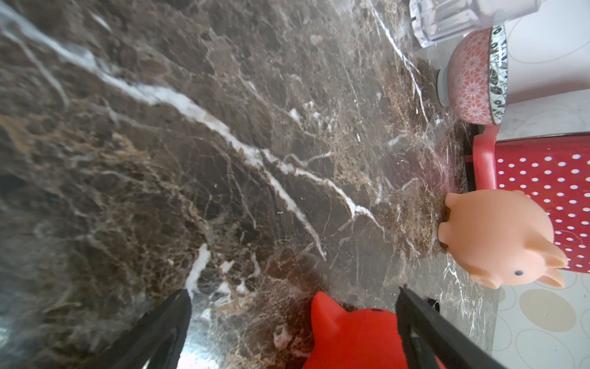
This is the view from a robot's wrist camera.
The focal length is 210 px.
Suppose the right side of the image were blacked out. Would the pale pink piggy bank @ (496,233) be hidden?
(a) no (b) yes
Answer:
b
If the gripper slid straight sideways into the pale pink piggy bank @ (496,233), which side of the pale pink piggy bank @ (496,233), as the camera sees it, would take the hit, left or right?
(a) right (b) left
Answer:
b
With a gradient filter shading the upper part of the frame, which of the red plastic piggy bank @ (357,339) or the pale pink piggy bank @ (496,233) receives heavier shading?
(a) the red plastic piggy bank (b) the pale pink piggy bank
Answer:
b
